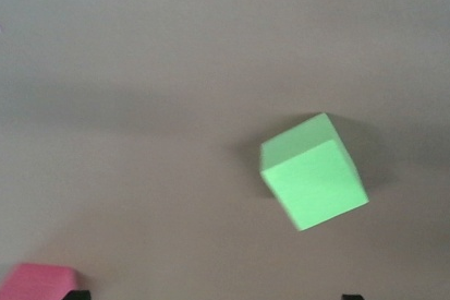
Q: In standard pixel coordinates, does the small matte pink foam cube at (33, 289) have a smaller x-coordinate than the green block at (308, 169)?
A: Yes.
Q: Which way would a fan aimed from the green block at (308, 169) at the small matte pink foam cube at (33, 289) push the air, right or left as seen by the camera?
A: Left.
